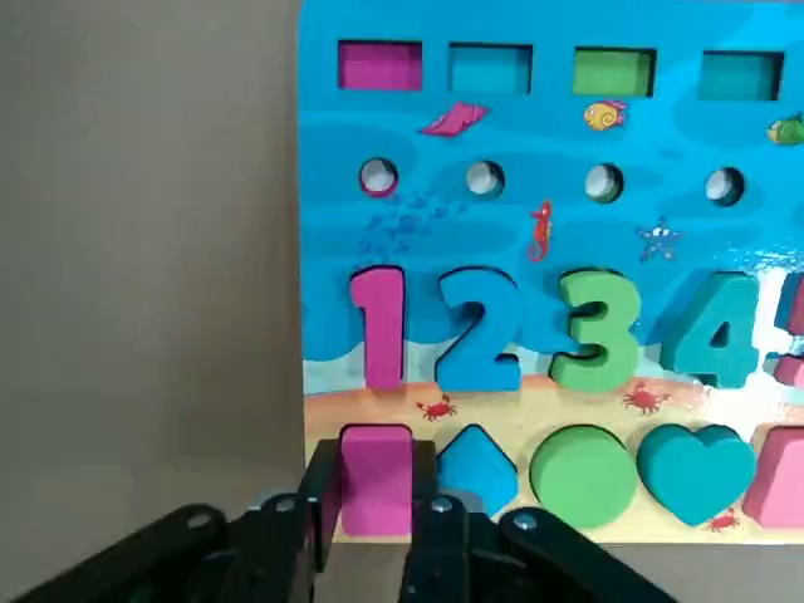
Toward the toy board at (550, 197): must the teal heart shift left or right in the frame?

left

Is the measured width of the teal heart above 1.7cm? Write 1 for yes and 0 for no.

1

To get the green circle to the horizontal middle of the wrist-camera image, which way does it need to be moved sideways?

left

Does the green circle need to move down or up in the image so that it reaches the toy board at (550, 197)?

up

